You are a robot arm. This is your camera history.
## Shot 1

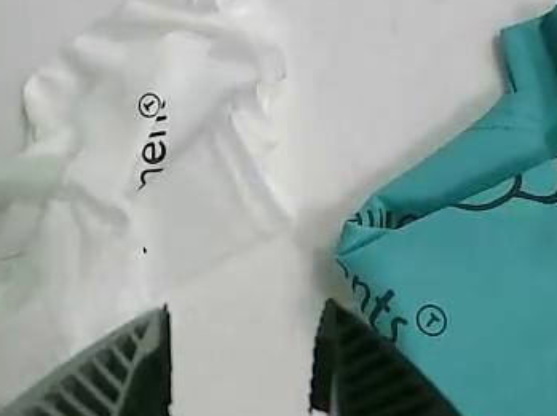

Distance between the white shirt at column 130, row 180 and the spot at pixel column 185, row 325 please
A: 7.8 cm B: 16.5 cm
A
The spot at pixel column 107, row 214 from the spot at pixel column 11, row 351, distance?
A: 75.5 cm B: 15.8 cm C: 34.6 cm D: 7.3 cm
D
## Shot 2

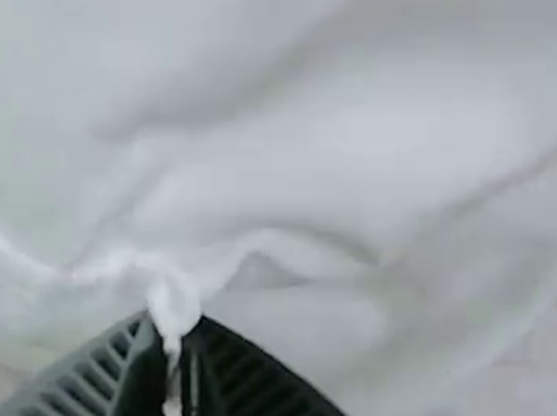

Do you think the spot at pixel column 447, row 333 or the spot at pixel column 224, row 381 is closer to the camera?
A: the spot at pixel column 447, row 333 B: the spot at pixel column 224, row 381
B
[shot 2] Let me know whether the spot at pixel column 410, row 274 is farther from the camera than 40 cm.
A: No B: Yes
A
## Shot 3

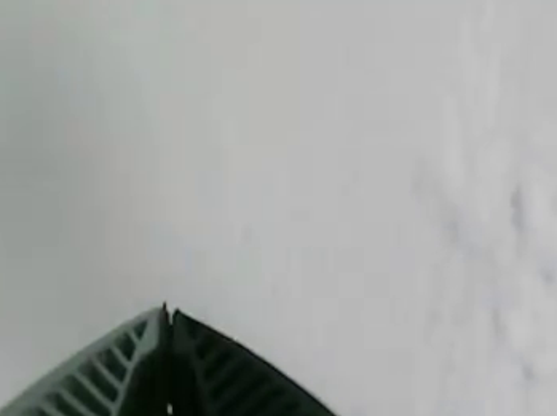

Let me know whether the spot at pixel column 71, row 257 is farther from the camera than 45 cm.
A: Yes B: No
B
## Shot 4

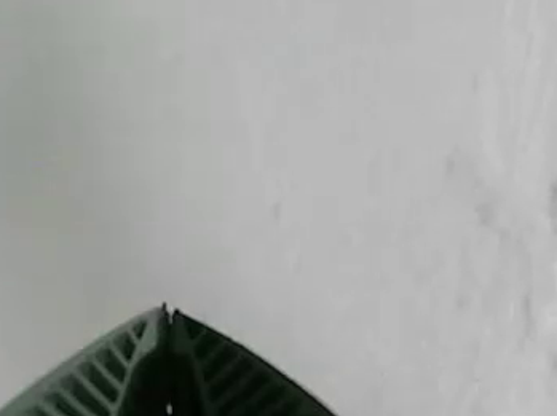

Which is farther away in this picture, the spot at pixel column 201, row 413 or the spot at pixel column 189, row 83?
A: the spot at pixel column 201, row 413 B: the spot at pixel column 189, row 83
B
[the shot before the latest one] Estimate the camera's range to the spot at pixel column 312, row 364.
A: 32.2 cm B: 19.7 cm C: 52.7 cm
A
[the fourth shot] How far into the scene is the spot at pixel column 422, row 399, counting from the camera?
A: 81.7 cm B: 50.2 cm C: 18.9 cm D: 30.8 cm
D
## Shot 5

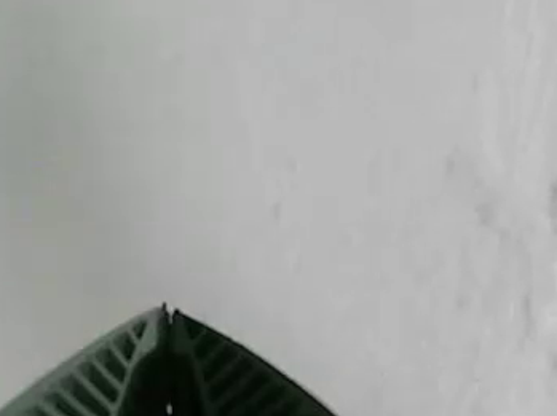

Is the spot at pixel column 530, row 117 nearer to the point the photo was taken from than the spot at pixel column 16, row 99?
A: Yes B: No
A
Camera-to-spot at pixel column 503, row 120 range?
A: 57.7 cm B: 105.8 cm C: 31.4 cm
C
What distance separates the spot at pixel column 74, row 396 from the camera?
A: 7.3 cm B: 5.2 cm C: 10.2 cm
C
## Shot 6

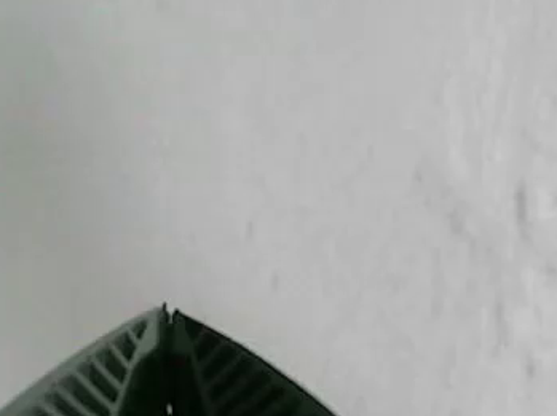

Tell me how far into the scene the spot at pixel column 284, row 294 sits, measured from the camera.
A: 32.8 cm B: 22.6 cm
A
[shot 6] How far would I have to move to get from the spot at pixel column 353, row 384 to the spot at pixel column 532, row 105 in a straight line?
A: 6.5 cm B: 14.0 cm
B
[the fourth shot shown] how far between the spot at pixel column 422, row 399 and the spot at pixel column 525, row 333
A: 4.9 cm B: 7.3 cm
A
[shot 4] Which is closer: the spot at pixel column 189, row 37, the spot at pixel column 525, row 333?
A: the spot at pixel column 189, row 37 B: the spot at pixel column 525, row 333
B
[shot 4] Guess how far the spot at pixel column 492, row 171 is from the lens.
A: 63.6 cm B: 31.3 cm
B
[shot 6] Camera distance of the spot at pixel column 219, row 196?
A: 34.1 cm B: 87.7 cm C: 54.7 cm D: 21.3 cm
A
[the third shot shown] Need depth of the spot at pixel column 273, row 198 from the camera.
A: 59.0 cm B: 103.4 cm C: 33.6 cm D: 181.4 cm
C
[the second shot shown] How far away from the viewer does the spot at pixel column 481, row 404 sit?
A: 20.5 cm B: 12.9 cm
A
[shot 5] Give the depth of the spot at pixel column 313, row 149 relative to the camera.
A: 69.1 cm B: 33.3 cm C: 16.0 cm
B
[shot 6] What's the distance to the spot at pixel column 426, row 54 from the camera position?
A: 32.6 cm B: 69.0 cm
A
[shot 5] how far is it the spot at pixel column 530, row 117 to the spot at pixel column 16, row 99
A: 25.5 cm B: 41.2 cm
A
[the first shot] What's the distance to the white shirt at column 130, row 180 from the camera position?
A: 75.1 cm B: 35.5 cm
B
